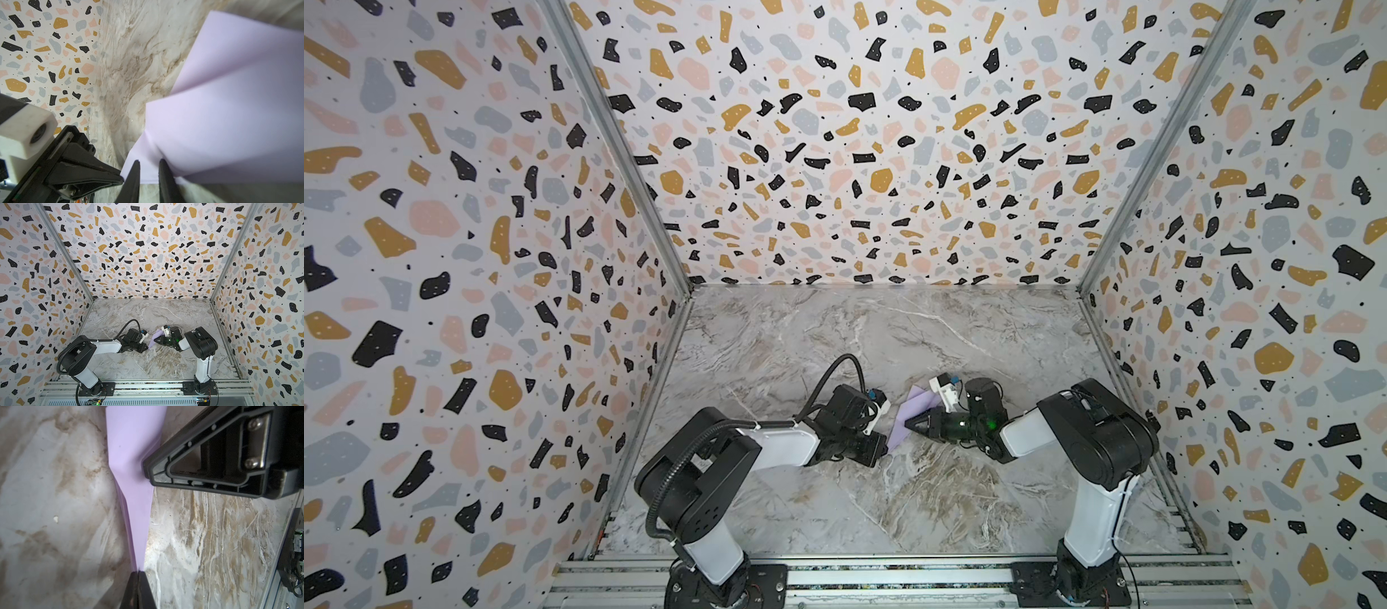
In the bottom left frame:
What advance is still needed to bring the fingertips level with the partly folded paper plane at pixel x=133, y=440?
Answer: 5.6 cm
